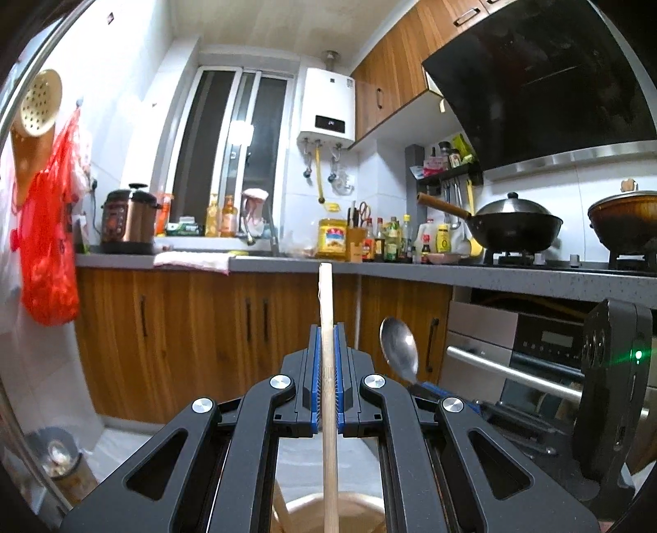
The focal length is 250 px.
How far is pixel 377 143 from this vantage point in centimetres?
136.4

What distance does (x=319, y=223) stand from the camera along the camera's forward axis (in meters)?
1.40

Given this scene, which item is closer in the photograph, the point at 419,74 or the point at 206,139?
the point at 419,74

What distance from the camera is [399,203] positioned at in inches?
55.93

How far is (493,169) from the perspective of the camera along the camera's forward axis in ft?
2.87

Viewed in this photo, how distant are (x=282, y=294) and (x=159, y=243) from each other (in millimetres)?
843

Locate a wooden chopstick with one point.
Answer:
(327,328)

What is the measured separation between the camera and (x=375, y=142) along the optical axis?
4.481 ft

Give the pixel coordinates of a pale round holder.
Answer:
(312, 513)

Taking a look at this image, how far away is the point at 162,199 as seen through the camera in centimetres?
125.1

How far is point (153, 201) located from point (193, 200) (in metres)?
0.53

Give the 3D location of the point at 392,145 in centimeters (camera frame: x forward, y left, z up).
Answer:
(139.9, -39.1, 77.9)

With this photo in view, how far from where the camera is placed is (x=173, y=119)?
1.19m

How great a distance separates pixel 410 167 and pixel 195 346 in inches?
54.90

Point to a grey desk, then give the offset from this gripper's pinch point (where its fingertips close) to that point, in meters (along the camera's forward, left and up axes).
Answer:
[452, 275], offset (0.400, -0.280, 0.026)

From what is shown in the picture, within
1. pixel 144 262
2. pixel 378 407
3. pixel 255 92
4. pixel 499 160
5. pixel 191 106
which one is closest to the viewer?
pixel 378 407

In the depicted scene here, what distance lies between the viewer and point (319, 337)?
111mm

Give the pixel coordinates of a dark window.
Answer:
(234, 152)

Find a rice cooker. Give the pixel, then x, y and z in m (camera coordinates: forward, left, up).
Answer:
(127, 217), at (0.750, 0.794, 0.211)

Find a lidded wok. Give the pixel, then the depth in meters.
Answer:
(513, 226), 0.566 meters

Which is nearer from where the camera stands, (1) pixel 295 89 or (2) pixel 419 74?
(2) pixel 419 74

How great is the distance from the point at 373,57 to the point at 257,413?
1.80m

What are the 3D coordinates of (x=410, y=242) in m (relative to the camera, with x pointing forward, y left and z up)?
(1.260, -0.417, 0.147)
